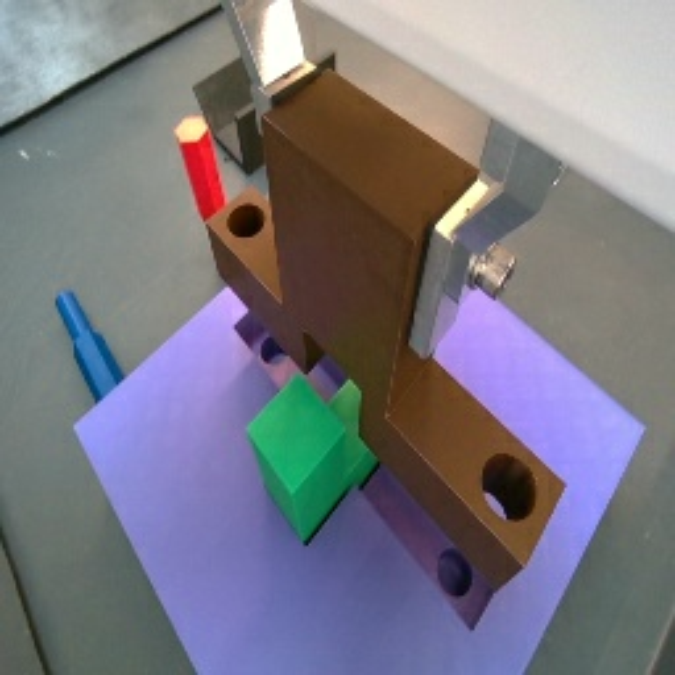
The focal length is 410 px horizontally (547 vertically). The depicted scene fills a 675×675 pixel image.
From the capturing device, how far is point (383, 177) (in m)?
0.121

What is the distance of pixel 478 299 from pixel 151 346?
0.245 m

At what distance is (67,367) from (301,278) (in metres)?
0.248

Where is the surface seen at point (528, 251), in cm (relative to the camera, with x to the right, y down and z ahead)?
(17.2, -5.7, 35.4)

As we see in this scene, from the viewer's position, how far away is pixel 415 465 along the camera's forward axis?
167 millimetres

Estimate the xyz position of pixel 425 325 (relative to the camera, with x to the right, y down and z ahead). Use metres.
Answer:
(0.030, -0.004, 0.131)

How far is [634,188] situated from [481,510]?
0.112m

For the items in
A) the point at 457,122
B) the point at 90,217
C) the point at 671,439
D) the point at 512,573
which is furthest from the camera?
the point at 457,122

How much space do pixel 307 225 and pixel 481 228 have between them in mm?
63

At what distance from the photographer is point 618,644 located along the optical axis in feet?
0.755

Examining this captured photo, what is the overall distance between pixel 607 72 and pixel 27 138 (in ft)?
1.811

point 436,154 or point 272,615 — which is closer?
point 436,154

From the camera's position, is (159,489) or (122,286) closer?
(159,489)

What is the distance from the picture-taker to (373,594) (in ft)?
0.640

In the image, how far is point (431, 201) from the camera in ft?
0.379

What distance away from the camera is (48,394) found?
309 millimetres

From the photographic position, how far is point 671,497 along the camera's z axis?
10.39 inches

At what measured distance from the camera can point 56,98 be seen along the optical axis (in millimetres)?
471

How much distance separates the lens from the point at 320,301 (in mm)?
164

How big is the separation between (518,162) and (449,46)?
3.1 centimetres

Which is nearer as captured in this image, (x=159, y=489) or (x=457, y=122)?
(x=159, y=489)

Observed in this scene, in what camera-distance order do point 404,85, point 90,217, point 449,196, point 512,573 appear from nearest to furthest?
point 449,196, point 512,573, point 90,217, point 404,85

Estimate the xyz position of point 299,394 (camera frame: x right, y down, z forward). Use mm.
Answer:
(-13, 18, 181)
